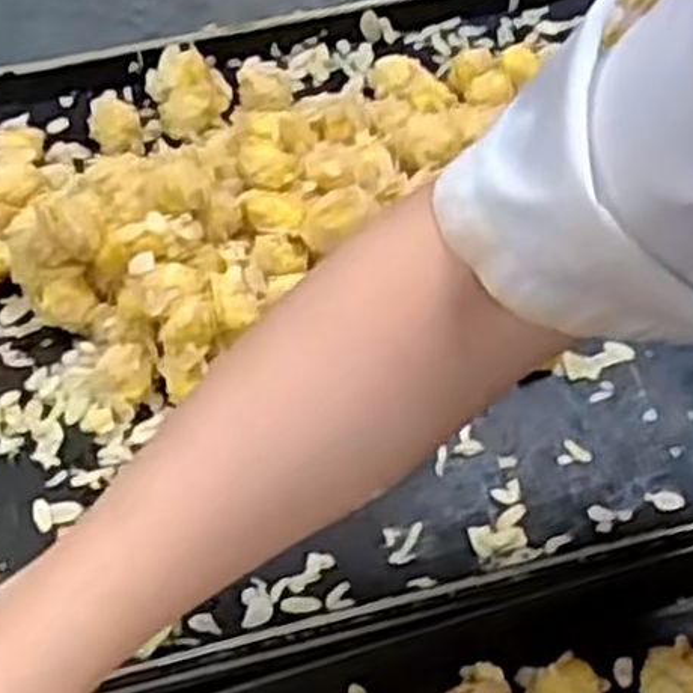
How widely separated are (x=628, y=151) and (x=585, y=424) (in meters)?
0.289

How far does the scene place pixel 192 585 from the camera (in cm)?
38.5

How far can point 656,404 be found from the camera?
59.4 centimetres

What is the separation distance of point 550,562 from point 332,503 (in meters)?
0.177

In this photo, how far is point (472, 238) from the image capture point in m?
0.354

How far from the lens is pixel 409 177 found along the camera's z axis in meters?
0.623

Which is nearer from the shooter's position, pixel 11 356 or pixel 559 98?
pixel 559 98

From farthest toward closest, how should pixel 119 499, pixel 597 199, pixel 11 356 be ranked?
1. pixel 11 356
2. pixel 119 499
3. pixel 597 199

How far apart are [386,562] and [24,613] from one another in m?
0.216

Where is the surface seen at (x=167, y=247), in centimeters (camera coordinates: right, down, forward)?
(-9.3, -5.1, 57.4)

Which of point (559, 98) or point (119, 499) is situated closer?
point (559, 98)

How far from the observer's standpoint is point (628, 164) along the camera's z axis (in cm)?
31.7

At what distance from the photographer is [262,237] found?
584 millimetres

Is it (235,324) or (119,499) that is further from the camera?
(235,324)

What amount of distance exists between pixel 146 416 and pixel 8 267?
0.122 metres

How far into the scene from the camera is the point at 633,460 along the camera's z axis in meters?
0.578

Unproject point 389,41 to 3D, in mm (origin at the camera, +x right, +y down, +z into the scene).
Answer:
(28, -202, 743)

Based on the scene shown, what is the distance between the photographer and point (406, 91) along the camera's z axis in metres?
0.686

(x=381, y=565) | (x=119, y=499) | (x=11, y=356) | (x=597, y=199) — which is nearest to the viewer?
(x=597, y=199)

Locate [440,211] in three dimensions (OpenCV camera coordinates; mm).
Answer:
(30, -43, 362)

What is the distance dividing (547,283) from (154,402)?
0.954ft

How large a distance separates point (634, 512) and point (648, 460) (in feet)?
0.108

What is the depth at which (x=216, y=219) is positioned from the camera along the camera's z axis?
588 millimetres
